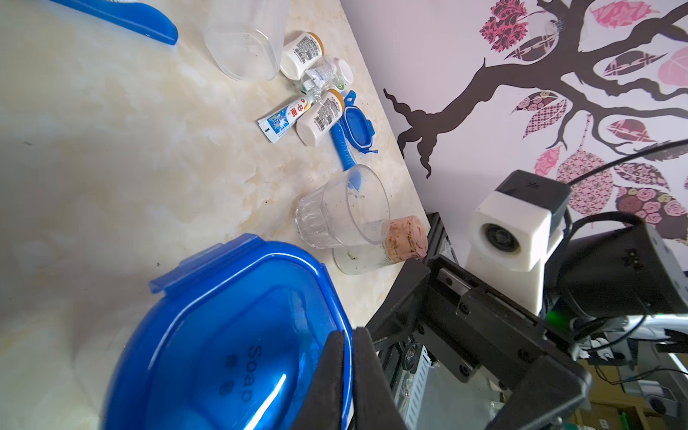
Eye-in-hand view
Input: Give me the direct distance from the spot at (630, 84) to the spot at (145, 128). (Unit: meters) Leave out the unit.
Output: 0.759
Input: Depth reading at the spot at (480, 293), in meters? Leave out the unit.
Output: 0.178
Input: Work out whether the spot at (87, 111) or the spot at (517, 119) is the more distant one.
Output: spot at (517, 119)
Input: What's the depth to the spot at (630, 84), in meters? Leave out the unit.
Output: 0.447
Input: Calculate the distance from the spot at (225, 164) to the spot at (99, 266). (Unit: meters) Leave out the unit.
Output: 0.122
Input: How far away does the spot at (145, 128) sit from the point where this was shot, in meters? Leave out the unit.
Output: 0.200
Input: what is distance between the spot at (517, 119) and the spot at (87, 111)
(Unit: meters) Leave out the unit.
Output: 0.703
Input: i need the depth for the spot at (225, 164)
(Unit: meters) Leave out the unit.
Output: 0.248
